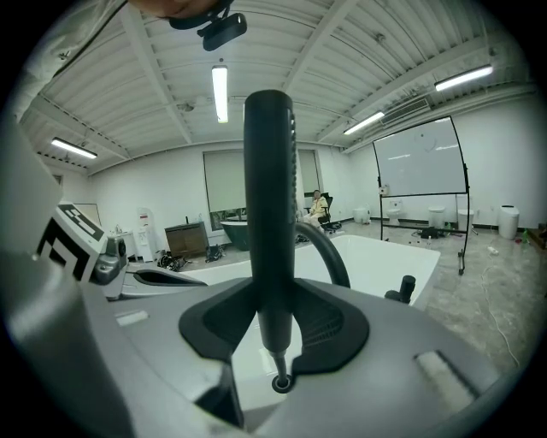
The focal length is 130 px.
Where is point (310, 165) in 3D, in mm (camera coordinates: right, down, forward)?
(1063, -1573, 3762)

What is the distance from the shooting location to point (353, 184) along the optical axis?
400.8cm

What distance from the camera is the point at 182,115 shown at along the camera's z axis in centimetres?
169.6

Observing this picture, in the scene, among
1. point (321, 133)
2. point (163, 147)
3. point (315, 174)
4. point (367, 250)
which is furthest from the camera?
point (315, 174)

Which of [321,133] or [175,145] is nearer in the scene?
[175,145]

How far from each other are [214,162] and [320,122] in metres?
2.862

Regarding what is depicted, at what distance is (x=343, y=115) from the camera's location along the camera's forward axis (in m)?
2.106

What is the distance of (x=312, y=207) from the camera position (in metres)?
3.045

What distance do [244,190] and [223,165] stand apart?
0.842 metres

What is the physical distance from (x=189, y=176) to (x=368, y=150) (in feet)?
16.732

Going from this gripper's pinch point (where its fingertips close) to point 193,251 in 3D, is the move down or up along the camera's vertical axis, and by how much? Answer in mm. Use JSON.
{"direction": "down", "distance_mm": 676}

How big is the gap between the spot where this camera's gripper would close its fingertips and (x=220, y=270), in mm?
747

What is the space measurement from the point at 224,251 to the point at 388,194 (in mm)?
3157

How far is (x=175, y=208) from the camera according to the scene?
263.9 centimetres

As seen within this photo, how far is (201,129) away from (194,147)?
61.1 cm

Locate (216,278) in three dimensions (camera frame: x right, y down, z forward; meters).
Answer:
(-0.363, 0.378, 0.697)

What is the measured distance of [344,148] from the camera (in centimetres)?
383.4

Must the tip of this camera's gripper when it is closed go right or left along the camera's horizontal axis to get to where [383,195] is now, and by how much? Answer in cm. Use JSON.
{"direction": "right", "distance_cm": 152.0}

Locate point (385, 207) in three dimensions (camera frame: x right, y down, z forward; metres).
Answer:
(3.098, -0.250, 2.989)

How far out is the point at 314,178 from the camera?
381.4 centimetres

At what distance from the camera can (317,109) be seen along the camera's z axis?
220.1 cm

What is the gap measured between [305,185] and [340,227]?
5.143 feet

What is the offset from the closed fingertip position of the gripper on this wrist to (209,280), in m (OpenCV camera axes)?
(-0.396, 0.335, 0.576)

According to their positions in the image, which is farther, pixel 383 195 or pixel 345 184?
pixel 345 184

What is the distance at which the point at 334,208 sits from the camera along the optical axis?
12.662 ft

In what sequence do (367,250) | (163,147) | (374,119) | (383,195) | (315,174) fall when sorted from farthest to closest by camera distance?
(315,174) → (163,147) → (374,119) → (383,195) → (367,250)

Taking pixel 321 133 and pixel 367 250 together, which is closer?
pixel 367 250
